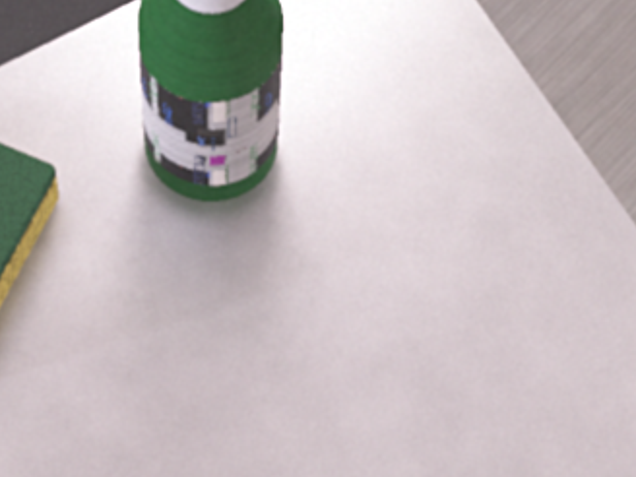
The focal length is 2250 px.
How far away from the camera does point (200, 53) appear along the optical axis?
0.813 m

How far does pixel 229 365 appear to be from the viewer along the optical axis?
2.884ft

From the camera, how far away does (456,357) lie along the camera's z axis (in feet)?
2.902

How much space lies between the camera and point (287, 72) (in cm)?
93.6

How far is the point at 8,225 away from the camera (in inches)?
34.31

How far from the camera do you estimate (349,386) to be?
2.878ft
